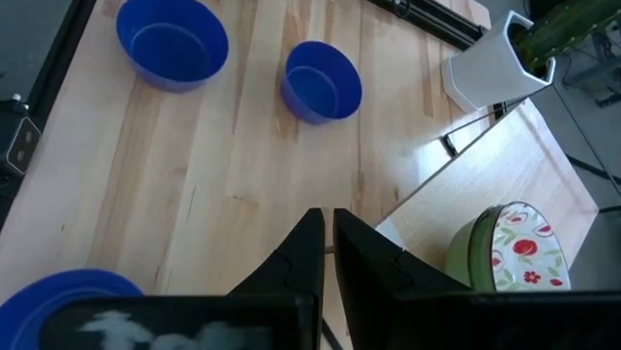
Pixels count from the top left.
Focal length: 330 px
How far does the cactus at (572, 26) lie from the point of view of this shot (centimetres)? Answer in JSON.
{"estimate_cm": 50.4}

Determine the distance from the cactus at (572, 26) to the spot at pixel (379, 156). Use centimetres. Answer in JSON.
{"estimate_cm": 34.9}

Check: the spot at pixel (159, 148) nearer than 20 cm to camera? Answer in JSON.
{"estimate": false}

